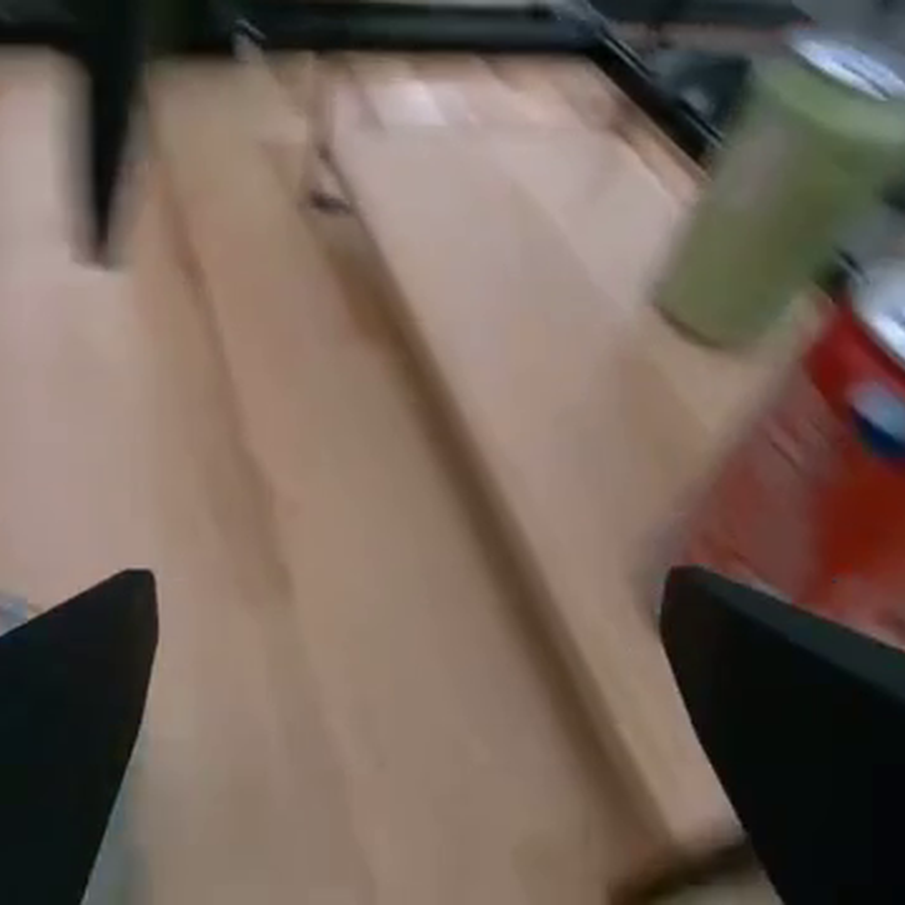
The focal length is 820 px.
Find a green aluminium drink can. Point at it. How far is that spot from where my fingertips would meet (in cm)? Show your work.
Where the fingertips would meet: at (424, 596), depth ≈ 10.9 cm
Green aluminium drink can: at (833, 126), depth ≈ 30.5 cm
Ahead = object depth - fingertip depth = 30.5 - 10.9 = 19.6 cm
Right of the fingertips ≈ 17.4 cm
Down from the fingertips ≈ -14.4 cm
Total distance = sqrt(ahead^2 + right^2 + down^2) = sqrt(19.6^2 + 17.4^2 + (-14.4)^2) = 29.9 cm
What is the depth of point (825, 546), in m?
0.217
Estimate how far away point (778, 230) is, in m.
0.337
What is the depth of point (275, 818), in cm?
26.1
